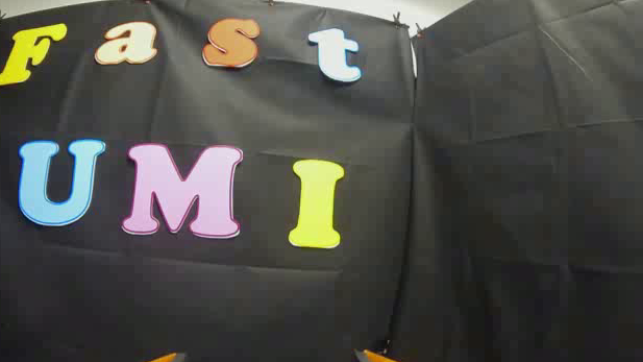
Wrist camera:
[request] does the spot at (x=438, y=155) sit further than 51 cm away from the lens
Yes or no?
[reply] yes
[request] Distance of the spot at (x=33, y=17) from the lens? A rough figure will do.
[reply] approximately 86 cm
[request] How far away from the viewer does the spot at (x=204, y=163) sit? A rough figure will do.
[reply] approximately 101 cm
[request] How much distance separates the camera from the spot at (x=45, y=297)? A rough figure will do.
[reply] approximately 76 cm
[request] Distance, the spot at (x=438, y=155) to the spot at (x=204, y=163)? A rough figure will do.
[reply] approximately 79 cm
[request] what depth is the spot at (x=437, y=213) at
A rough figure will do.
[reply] approximately 109 cm
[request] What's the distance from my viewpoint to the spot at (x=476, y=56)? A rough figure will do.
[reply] approximately 104 cm
